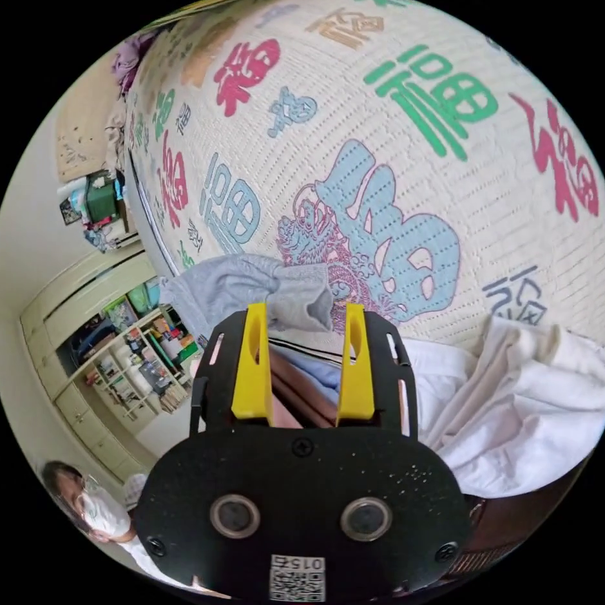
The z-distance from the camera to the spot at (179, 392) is 2556 mm.
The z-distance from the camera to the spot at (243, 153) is 220 mm.
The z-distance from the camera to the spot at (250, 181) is 241 mm.
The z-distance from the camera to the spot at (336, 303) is 262 mm.
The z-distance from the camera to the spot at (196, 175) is 309 mm.
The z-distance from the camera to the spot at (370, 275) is 211 mm.
